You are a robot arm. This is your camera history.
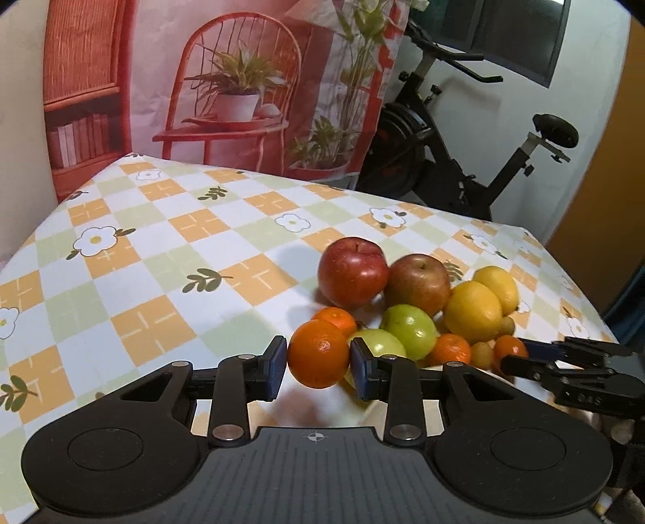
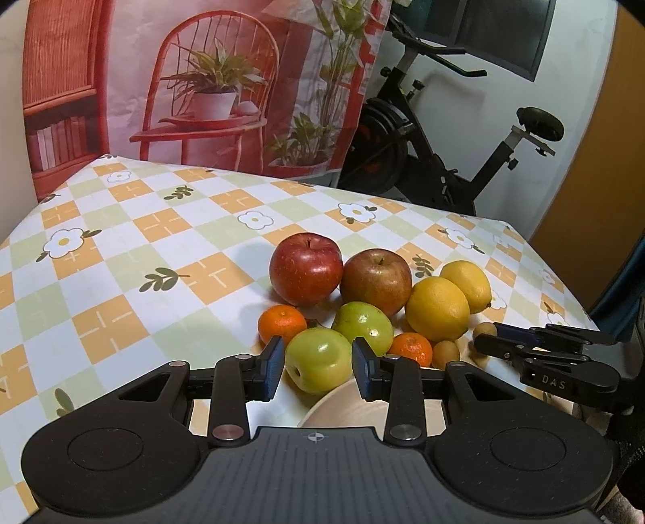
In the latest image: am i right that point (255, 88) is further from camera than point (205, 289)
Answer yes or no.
Yes
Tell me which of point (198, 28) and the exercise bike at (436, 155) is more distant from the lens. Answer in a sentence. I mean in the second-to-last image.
I'd go with the exercise bike at (436, 155).
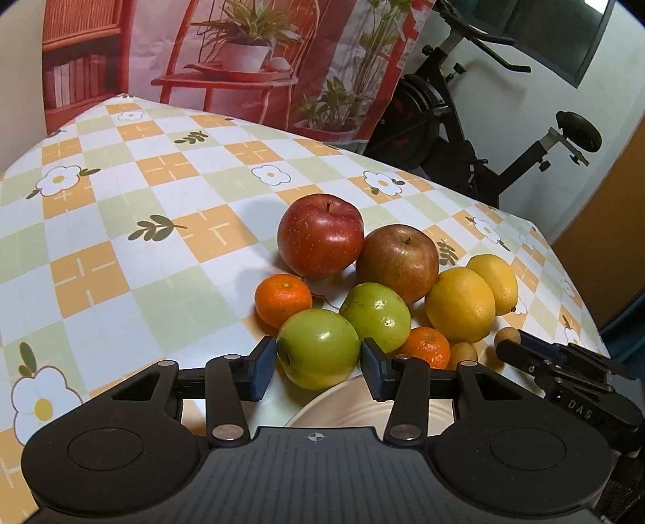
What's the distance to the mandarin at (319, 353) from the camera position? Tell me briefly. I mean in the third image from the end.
139 mm or so.
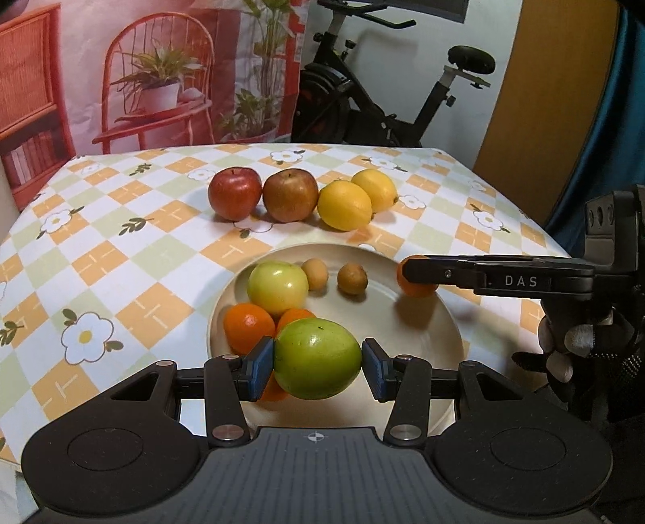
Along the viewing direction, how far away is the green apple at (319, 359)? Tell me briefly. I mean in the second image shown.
185 mm, roughly.
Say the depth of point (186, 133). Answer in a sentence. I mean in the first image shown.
Its depth is about 698 mm.
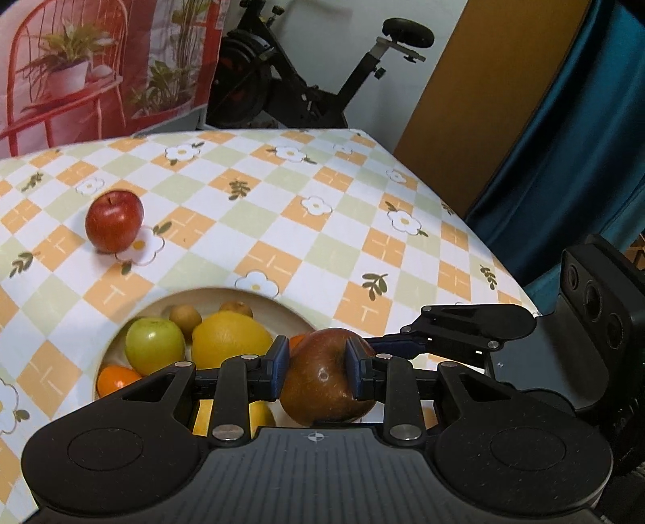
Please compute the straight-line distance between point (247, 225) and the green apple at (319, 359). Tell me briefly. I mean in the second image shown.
approx 218 mm
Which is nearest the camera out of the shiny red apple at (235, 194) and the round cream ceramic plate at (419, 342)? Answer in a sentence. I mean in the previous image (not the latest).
It looks like the round cream ceramic plate is nearer.
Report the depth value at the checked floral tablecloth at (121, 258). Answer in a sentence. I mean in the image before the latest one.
The checked floral tablecloth at (121, 258) sits about 278 mm away.
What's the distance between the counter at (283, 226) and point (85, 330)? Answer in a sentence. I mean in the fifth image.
It's about 248 mm.
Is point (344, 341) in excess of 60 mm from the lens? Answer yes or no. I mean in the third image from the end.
Yes
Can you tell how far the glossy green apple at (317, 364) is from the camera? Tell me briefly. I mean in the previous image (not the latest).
Estimated at 131 mm.
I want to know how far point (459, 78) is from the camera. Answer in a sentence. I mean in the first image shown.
Its depth is about 1171 mm.
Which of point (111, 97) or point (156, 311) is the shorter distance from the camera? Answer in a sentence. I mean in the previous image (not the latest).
It looks like point (156, 311) is nearer.
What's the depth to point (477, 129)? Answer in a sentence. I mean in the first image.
I'd estimate 1221 mm.
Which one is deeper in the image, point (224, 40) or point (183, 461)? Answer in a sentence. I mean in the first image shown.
That would be point (224, 40).
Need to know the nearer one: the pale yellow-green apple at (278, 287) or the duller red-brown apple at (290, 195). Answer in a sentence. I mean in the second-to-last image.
I'd say the pale yellow-green apple.
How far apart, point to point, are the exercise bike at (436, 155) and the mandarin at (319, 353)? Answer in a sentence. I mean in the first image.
They're about 1305 mm apart.
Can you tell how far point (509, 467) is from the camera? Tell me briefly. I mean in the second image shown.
Around 42 mm.
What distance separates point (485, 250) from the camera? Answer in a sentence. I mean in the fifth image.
The camera is 459 mm from point (485, 250).
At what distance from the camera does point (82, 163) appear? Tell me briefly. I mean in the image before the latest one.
Roughly 440 mm.
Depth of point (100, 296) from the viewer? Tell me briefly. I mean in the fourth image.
About 238 mm.
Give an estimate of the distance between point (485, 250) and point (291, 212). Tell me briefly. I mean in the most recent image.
About 334 mm, straight-line.
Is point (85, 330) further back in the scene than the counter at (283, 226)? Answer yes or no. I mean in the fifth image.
No
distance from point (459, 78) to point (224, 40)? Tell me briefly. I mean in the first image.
1197 mm or so.
